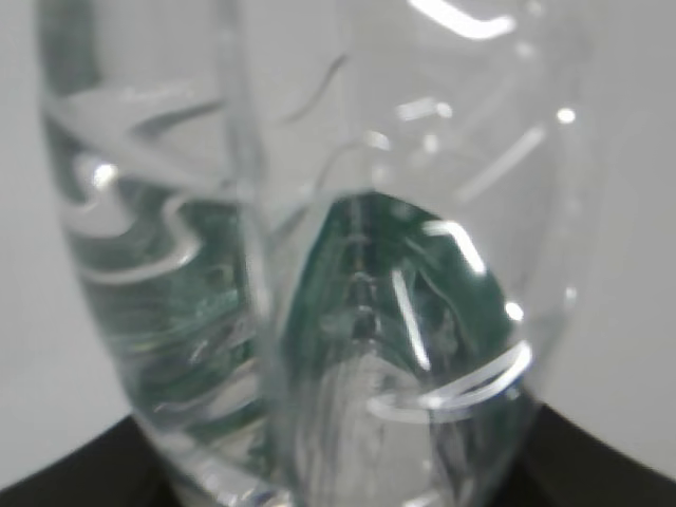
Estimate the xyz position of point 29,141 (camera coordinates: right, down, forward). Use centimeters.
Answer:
(-19.3, -5.8, 32.4)

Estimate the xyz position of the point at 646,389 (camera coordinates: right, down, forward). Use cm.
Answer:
(16.9, 8.5, 28.9)

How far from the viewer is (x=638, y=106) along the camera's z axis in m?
0.302

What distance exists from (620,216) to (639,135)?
0.047 m

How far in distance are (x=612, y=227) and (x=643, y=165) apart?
0.128 ft

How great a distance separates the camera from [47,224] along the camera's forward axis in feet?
1.110

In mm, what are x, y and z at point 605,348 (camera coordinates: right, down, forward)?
(151, 64, 297)

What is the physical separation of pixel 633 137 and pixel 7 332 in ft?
1.240

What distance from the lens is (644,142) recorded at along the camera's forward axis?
298 millimetres

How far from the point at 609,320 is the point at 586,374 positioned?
3.4cm

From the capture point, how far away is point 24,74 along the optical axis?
0.320 metres

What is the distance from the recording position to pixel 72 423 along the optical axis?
353 millimetres

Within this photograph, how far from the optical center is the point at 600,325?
0.983 feet

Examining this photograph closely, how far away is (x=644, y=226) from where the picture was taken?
0.295 metres

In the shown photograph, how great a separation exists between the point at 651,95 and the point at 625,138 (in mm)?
27

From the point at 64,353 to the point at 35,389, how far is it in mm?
34

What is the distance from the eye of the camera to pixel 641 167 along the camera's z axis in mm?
298

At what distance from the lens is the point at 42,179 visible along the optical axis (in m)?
0.331
